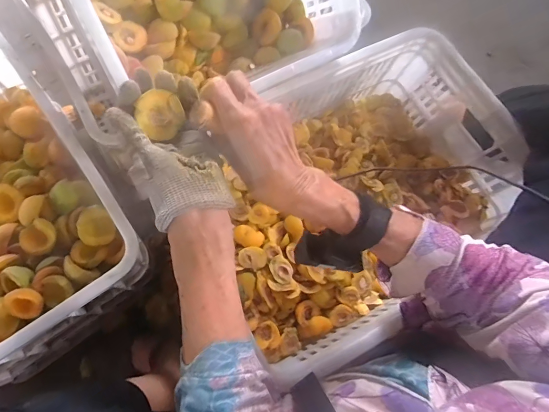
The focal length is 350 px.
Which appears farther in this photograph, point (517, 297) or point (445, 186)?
point (445, 186)

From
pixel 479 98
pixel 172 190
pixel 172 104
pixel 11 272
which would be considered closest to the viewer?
pixel 172 190

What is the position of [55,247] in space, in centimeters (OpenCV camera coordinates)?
(-31.2, 6.0, 45.5)

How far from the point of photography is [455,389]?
1.050 feet

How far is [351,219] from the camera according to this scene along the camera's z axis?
1.082 feet

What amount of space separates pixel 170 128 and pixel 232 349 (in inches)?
8.18

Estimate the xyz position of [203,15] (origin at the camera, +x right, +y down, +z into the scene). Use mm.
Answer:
(-109, -291, 509)

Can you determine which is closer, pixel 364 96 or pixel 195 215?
pixel 195 215

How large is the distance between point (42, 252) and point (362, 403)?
0.434 m

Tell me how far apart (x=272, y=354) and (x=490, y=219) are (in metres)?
0.428

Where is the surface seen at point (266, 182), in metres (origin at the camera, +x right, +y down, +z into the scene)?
(-0.010, -0.022, 0.324)

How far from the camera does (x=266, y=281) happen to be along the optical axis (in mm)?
489

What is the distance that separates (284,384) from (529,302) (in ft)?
0.817

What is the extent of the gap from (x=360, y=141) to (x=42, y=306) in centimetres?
56.9

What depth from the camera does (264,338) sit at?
1.566 ft

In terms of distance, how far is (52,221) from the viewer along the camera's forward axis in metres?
0.467

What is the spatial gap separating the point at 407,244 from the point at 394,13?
3.140 feet

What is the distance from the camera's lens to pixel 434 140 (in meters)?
0.668

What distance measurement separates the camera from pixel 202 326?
0.955 ft

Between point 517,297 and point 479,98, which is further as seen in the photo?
point 479,98

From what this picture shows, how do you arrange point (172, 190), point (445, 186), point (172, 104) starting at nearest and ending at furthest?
point (172, 190) → point (172, 104) → point (445, 186)

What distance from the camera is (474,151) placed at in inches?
24.42

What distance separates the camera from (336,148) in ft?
2.071
